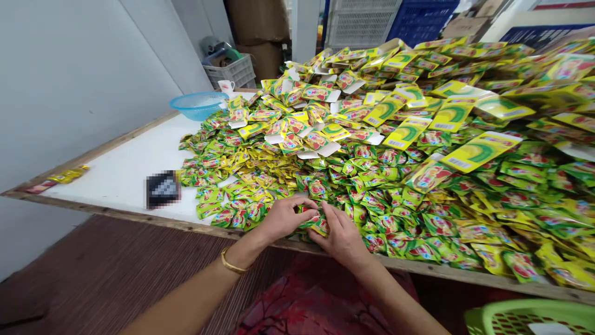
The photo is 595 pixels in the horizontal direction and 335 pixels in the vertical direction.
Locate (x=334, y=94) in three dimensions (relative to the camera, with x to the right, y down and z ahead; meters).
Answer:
(0.139, -0.321, 0.483)

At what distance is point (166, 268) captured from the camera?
32.22 inches

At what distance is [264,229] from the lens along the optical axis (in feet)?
0.763

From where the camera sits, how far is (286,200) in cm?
26.4

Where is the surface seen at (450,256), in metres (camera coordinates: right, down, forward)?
(0.310, 0.230, 0.286)

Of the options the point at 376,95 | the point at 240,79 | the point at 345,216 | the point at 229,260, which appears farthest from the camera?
the point at 240,79

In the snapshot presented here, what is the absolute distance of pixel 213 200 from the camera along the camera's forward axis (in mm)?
404

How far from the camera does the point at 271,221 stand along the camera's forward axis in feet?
0.781

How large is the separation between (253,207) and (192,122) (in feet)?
2.385

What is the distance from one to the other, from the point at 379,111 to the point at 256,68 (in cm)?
223.6

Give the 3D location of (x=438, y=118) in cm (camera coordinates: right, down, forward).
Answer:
(36.8, -16.7, 36.8)

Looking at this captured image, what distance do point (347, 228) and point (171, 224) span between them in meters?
0.386

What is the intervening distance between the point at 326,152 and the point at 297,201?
0.196 meters

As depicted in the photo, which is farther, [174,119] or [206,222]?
[174,119]

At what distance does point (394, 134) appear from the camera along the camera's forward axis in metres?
0.383

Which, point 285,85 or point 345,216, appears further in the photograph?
point 285,85

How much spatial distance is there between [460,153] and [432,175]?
7.8 cm

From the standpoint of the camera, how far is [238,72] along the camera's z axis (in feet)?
4.901

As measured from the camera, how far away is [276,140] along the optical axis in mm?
407

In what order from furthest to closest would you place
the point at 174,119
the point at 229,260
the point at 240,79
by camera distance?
the point at 240,79 > the point at 174,119 > the point at 229,260

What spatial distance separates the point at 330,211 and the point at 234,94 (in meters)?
1.242

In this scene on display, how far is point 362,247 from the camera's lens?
0.802ft

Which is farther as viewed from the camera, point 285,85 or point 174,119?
point 174,119
